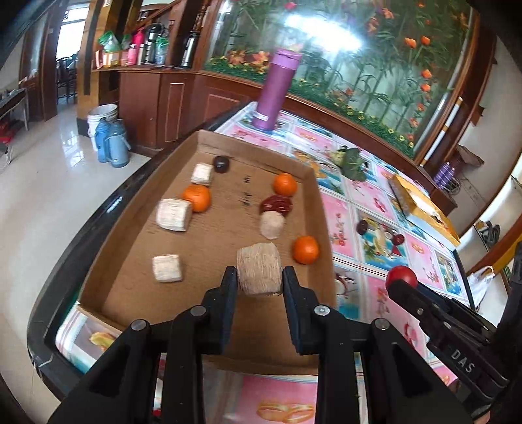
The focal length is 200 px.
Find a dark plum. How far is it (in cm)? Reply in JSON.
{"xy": [222, 164], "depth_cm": 28.2}
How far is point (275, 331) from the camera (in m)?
0.163
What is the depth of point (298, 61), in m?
0.348
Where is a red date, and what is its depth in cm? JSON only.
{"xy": [276, 204], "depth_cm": 24.6}
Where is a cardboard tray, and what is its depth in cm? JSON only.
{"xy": [130, 261], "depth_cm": 16.2}
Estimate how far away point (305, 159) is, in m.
0.426
